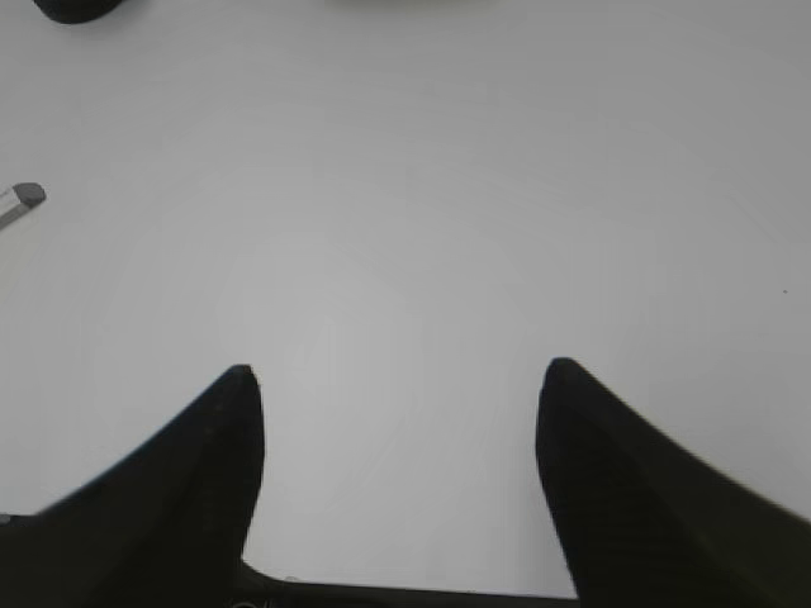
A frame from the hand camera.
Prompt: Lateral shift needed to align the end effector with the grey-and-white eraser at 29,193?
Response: Left by 9.4 inches.

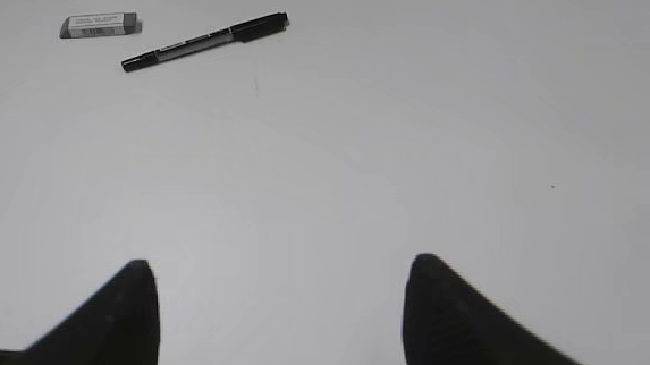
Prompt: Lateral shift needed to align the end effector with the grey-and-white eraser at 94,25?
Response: Left by 5.7 inches.

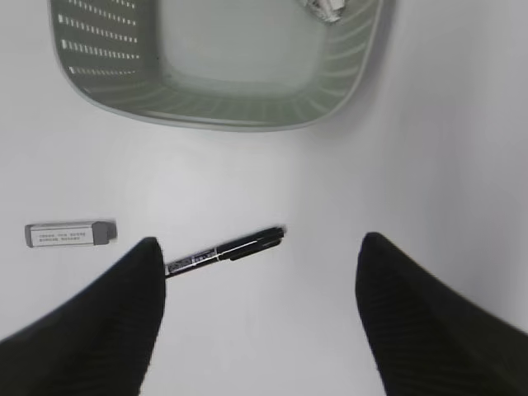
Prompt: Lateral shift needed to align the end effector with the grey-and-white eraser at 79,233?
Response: Left by 5.0 inches.

